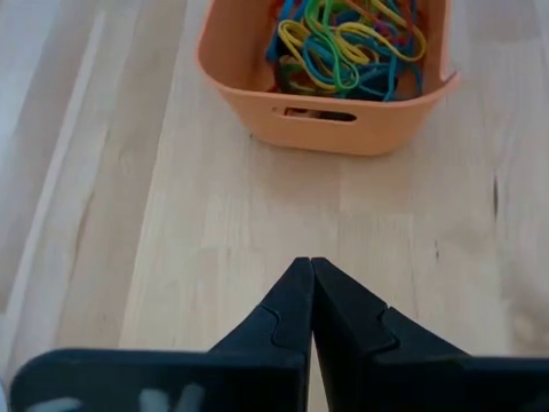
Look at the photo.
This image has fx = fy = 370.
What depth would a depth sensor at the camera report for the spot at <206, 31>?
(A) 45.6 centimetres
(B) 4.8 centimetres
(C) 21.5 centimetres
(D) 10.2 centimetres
(C) 21.5 centimetres
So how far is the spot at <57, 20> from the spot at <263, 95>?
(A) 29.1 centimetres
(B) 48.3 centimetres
(A) 29.1 centimetres
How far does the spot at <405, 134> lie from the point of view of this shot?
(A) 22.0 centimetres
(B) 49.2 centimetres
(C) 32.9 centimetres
(A) 22.0 centimetres
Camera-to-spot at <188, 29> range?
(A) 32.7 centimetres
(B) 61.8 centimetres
(A) 32.7 centimetres
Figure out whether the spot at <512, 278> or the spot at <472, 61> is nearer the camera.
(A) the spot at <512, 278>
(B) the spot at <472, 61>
(A) the spot at <512, 278>
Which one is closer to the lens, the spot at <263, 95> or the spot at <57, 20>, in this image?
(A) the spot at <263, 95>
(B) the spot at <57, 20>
(A) the spot at <263, 95>
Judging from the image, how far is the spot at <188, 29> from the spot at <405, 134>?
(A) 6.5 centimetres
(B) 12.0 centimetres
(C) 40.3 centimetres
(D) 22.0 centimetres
(D) 22.0 centimetres
